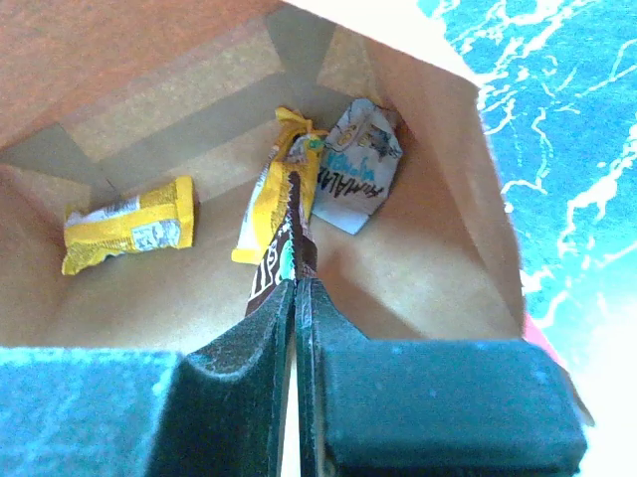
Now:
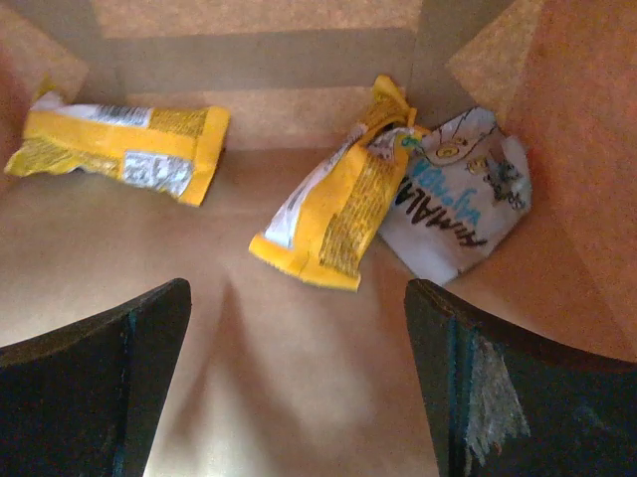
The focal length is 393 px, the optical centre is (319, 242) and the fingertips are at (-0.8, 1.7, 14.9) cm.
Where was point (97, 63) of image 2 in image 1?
[94, 181]
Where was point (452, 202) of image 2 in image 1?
[357, 171]
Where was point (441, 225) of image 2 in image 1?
[353, 190]
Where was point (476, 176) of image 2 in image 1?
[365, 147]
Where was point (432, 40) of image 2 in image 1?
[298, 71]
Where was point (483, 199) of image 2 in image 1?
[373, 160]
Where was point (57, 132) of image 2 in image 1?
[84, 235]
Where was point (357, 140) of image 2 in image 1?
[274, 158]
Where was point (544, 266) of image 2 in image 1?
[419, 188]
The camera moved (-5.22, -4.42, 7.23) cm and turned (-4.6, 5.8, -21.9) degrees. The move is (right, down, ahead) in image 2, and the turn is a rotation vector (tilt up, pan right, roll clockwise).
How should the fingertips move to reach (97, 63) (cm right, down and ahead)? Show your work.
Same point in image 1: (94, 181)
Lens distortion: small
Without the rotation = (94, 181) rotated by (4.6, -5.8, 21.9) degrees = (82, 49)
Shift in x = 82 − 97 = -15 px
Pixels from centre = 82 − 319 = -237 px
Depth = (focal length × move right − pixels from centre × move ahead) ÷ shift = (393 × (-5.22) − (-237) × 7.23) ÷ (-15) = (-2051.46 − (-1713.51)) ÷ (-15) = -337.95 ÷ (-15) = 22.5 cm
Right of the camera ≈ -12.9 cm
Down from the camera ≈ -10.4 cm
Offset = (right, down, depth) − fingertips = (-12.9, -10.4, 22.5) − (-0.8, 1.7, 14.9) = (-12.1, -12.1, 7.6) cm
Between the fingers? no
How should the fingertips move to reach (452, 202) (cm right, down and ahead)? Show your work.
Same point in image 1: (357, 171)
Lens distortion: small
Without the rotation = (357, 171) rotated by (4.6, -5.8, 21.9) degrees = (348, 151)
Shift in x = 348 − 452 = -104 px
Pixels from centre = 348 − 319 = 29 px
Depth = (focal length × move right − pixels from centre × move ahead) ÷ shift = (393 × (-5.22) − 29 × 7.23) ÷ (-104) = (-2051.46 − 209.67) ÷ (-104) = -2261.13 ÷ (-104) = 21.7 cm
Right of the camera = (x − centre x) × depth ÷ focal length = (452 − 319) × 21.7 ÷ 393 = 7.3 cm
Down from the camera = (y − centre y) × depth ÷ focal length = (202 − 242) × 21.7 ÷ 393 = -2.2 cm
Offset = (right, down, depth) − fingertips = (7.3, -2.2, 21.7) − (-0.8, 1.7, 14.9) = (8.1, -3.9, 6.8) cm
Between the fingers? no
